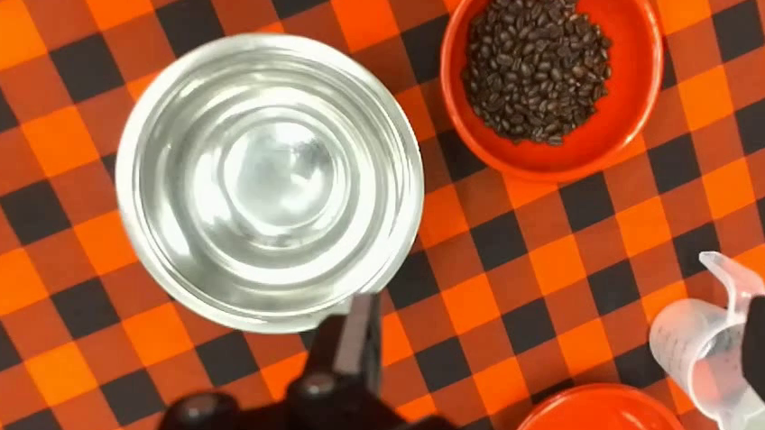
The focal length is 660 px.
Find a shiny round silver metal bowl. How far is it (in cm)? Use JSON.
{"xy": [268, 172], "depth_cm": 48.8}
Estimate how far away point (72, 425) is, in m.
0.528
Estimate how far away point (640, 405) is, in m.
0.570
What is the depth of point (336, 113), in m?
0.461
